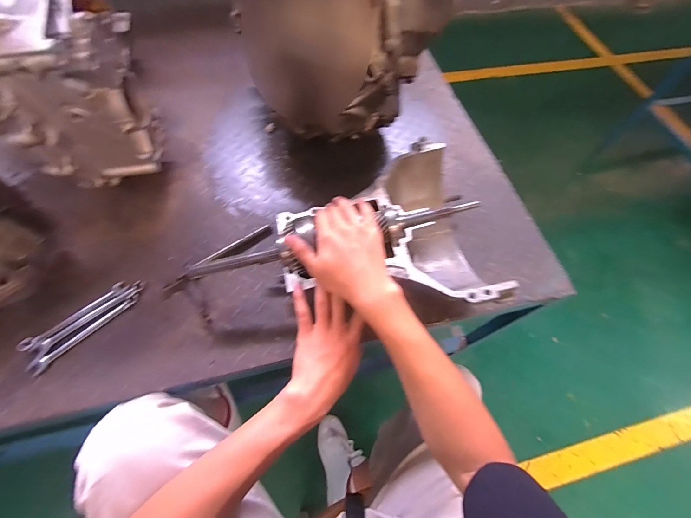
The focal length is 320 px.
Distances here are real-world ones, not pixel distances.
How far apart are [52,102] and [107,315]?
31.0cm

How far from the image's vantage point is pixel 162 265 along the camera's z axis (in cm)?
55.3

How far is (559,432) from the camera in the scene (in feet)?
3.41

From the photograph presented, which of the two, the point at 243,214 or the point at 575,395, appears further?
the point at 575,395

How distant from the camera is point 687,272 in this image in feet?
4.56

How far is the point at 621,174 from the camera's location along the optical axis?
1.66 m

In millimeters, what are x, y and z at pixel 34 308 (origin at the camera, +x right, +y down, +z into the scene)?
(-494, 79, 501)

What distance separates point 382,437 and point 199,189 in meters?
0.76

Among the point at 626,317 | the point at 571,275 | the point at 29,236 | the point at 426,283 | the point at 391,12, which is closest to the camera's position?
the point at 426,283

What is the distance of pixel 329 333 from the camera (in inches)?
16.27

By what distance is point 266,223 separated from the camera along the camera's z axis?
23.70 inches

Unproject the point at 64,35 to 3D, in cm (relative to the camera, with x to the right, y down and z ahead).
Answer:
(-36.1, -28.7, 40.6)

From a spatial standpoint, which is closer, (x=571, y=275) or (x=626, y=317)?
(x=626, y=317)

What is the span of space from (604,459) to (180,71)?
1.67 meters

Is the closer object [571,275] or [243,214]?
[243,214]

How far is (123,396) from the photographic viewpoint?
1.482 feet

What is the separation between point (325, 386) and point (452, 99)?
733mm

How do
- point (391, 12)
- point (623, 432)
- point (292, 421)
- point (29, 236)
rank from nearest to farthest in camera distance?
point (292, 421), point (391, 12), point (29, 236), point (623, 432)

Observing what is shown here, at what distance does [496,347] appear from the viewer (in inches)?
46.38

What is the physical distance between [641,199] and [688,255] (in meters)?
0.34

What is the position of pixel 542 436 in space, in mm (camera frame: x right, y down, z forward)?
(650, 585, 1043)

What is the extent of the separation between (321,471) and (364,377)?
11.66 inches

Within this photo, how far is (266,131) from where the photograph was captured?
2.354 feet
